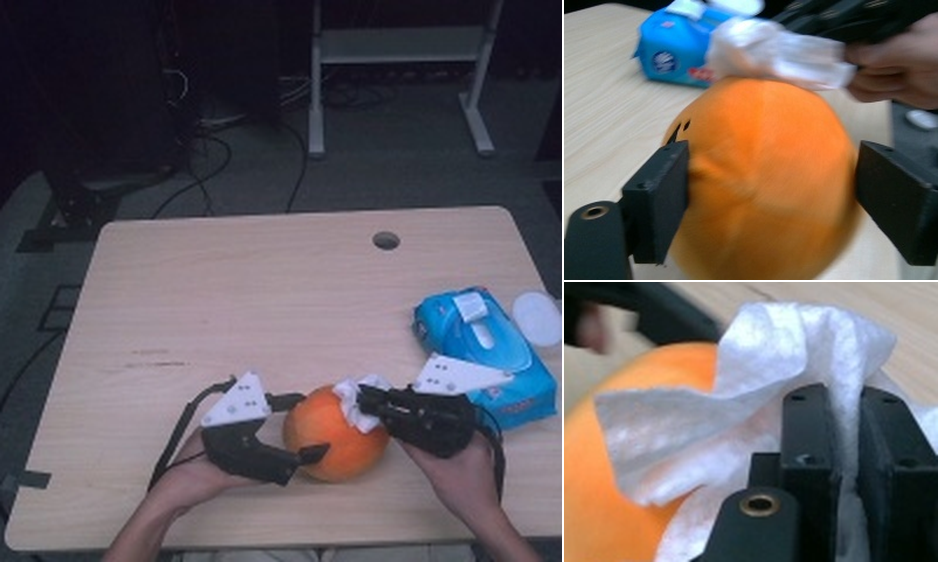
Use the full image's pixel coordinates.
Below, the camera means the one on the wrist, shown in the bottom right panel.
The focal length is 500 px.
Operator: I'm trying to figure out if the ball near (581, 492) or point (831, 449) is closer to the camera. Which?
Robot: Point (831, 449).
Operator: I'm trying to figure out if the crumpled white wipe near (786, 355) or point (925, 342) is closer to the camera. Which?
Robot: The crumpled white wipe near (786, 355).
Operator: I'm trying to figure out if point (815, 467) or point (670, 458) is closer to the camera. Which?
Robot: Point (815, 467).
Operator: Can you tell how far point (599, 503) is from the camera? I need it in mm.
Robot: Approx. 105 mm.
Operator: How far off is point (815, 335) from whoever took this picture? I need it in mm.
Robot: Approx. 113 mm.
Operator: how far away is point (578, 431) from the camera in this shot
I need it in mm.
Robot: Approx. 118 mm.
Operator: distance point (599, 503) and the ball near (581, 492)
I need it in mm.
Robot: Approx. 5 mm.
